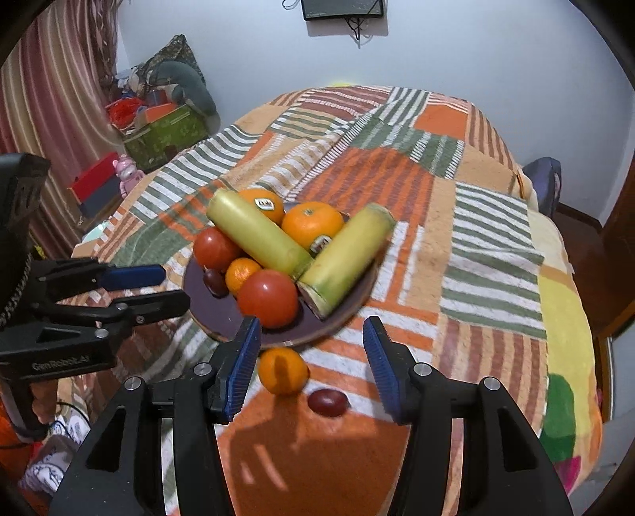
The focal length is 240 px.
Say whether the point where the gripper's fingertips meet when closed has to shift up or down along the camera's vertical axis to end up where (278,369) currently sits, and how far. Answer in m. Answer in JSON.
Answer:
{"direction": "down", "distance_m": 0.033}

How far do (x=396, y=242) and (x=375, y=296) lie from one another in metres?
0.067

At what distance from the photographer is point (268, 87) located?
46.15 inches

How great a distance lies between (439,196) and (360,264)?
18.3 centimetres

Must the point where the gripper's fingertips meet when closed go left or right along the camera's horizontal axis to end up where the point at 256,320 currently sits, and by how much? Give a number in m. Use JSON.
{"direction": "left", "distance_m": 0.026}

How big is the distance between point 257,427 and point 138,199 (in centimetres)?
42.8

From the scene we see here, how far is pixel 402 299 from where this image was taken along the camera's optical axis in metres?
0.204

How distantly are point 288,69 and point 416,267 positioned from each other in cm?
139.0

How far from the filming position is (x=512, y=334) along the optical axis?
15.8 cm

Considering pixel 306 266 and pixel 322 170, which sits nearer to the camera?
pixel 306 266

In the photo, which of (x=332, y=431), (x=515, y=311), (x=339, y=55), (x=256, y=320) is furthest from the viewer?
(x=339, y=55)

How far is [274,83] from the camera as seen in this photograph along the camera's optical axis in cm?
114.4

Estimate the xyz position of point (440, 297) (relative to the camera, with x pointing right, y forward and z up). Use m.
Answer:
(0.122, 0.205, -0.032)

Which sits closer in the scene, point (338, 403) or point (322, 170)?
point (338, 403)

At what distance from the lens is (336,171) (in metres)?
0.341

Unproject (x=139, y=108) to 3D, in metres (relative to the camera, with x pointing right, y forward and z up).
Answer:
(-1.088, 1.043, 0.990)

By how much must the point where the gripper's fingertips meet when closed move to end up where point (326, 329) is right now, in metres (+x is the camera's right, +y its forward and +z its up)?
(0.011, 0.045, -0.012)

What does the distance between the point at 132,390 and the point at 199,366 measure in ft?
0.087

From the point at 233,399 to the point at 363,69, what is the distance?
1409mm

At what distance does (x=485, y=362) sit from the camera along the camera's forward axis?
14.8 centimetres

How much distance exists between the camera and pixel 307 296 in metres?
0.182

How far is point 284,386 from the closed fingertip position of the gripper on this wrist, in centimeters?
5.0

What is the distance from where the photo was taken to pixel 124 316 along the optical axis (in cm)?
10.0

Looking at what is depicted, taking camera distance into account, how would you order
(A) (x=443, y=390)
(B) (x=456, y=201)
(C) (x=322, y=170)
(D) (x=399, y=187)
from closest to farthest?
1. (A) (x=443, y=390)
2. (B) (x=456, y=201)
3. (D) (x=399, y=187)
4. (C) (x=322, y=170)

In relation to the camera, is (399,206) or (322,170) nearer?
(399,206)

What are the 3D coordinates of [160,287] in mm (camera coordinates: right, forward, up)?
(-168, 239, -27)

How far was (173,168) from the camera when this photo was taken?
38.5 cm
